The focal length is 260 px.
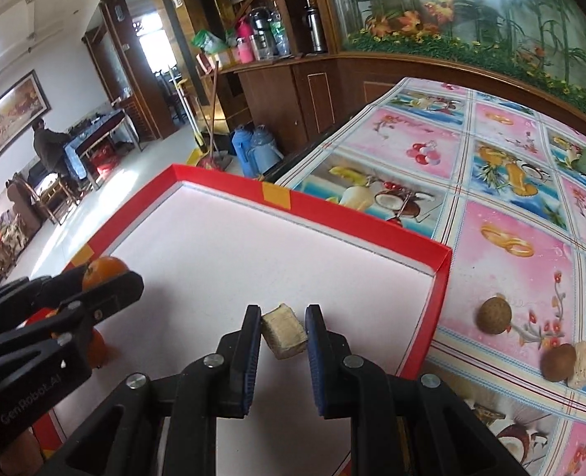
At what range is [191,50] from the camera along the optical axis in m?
1.393

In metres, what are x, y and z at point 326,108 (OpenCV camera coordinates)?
(0.194, -0.725, 1.290)

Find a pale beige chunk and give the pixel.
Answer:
(284,332)

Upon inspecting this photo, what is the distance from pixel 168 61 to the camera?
272.0 cm

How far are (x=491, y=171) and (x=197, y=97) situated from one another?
214.1 centimetres

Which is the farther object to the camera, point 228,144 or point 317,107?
point 228,144

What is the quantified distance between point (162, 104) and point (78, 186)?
5.339ft

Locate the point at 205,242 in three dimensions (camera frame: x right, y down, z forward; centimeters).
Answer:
(-6.8, 0.3, 19.0)

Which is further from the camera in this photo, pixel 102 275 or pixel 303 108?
pixel 303 108

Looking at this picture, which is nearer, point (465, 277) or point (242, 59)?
point (465, 277)

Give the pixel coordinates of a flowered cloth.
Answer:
(512, 174)

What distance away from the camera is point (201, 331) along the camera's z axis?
0.458 ft

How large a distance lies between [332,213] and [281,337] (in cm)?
8.7

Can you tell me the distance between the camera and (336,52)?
1060mm

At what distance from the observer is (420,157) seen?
24.2 cm

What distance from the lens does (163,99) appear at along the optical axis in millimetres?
2836

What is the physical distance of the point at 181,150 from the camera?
2.499 m

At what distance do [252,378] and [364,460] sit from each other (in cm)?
5.1

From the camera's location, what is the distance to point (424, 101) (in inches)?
13.59
